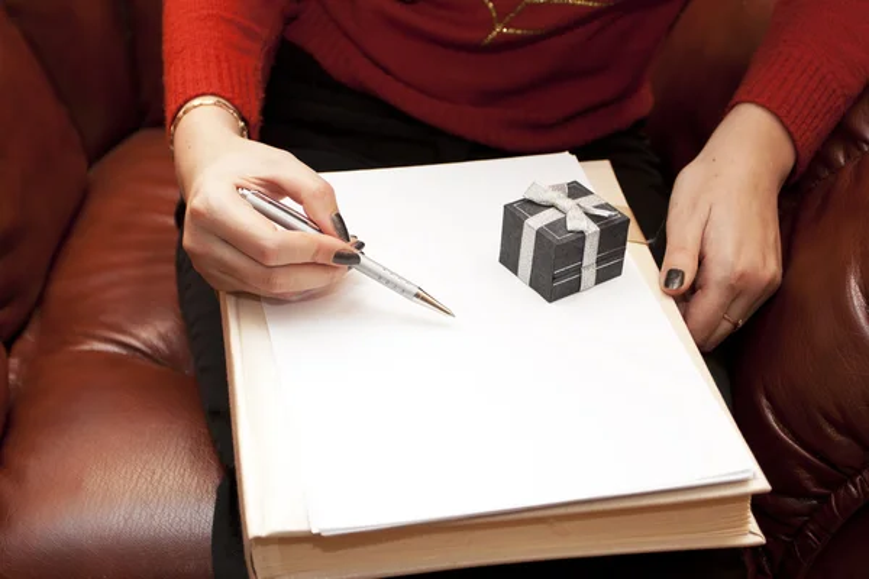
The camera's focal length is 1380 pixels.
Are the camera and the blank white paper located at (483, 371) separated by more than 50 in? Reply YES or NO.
NO
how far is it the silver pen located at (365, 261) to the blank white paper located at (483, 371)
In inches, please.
3.4 in
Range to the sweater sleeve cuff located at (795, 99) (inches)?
32.7 in
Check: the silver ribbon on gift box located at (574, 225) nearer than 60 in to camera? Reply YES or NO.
YES
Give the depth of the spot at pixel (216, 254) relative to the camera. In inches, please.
28.4 in
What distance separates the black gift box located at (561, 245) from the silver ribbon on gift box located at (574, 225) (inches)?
0.5 in
